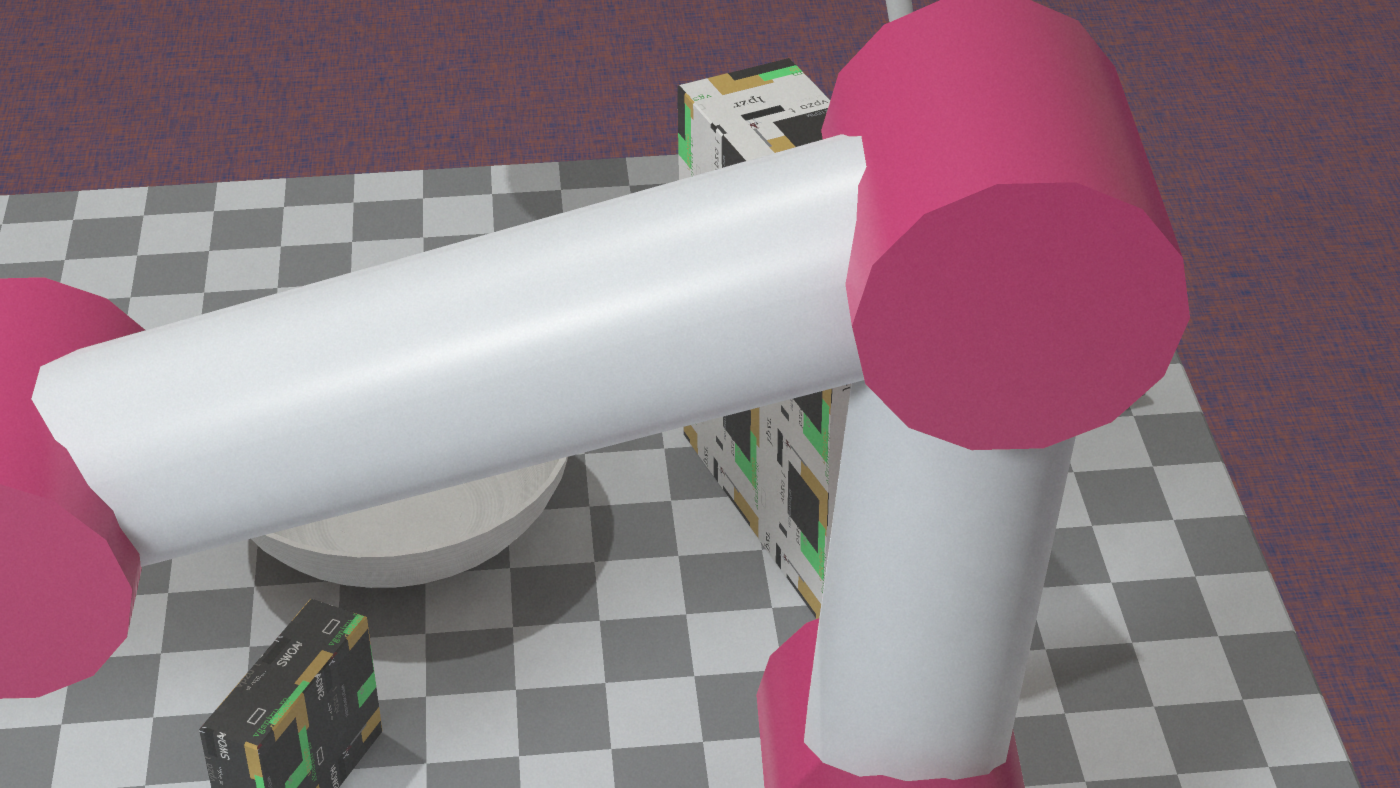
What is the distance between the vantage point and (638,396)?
0.692 meters

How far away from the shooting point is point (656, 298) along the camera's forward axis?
680 millimetres

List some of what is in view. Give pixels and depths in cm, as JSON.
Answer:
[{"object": "box", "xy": [299, 708], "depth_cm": 95.3}]

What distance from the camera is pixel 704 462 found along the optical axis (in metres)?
1.173

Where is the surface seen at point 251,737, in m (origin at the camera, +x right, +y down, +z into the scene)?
(-0.181, 0.138, 0.933)

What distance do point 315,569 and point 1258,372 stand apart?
1657mm

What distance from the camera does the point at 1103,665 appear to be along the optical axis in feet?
3.480

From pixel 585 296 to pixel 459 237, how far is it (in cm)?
66.1

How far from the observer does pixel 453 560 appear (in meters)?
1.056

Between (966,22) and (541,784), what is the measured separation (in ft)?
1.466

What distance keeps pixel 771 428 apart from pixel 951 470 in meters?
0.364

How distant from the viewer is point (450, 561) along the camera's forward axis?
3.465 ft

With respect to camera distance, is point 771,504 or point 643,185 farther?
point 643,185

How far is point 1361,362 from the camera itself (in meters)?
2.528

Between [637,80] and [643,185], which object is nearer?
[643,185]

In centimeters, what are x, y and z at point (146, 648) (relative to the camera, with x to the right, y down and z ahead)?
(-25.7, 11.8, 107.5)

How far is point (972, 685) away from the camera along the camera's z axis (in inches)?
30.28

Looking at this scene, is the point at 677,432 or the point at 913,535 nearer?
the point at 913,535
